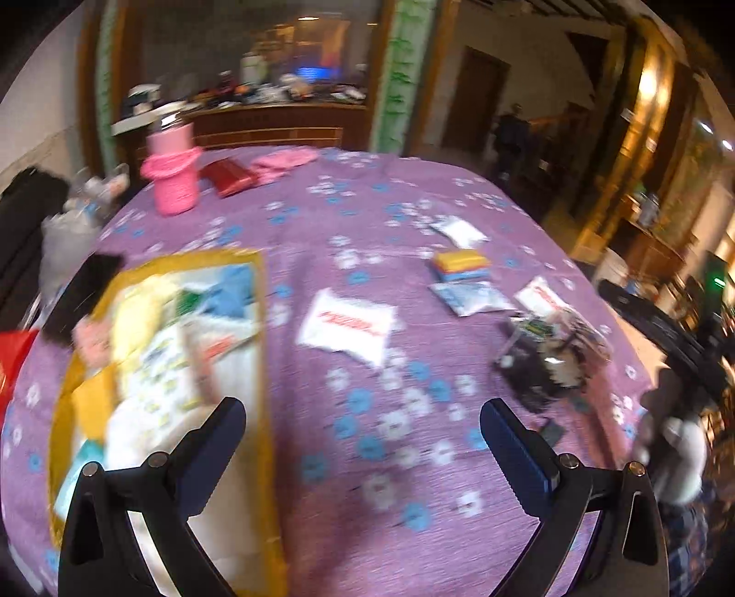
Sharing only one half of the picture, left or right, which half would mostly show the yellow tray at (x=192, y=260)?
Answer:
Left.
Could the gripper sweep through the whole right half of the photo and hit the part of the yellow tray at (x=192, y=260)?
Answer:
No.
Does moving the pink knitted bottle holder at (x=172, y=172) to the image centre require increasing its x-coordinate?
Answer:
Yes.
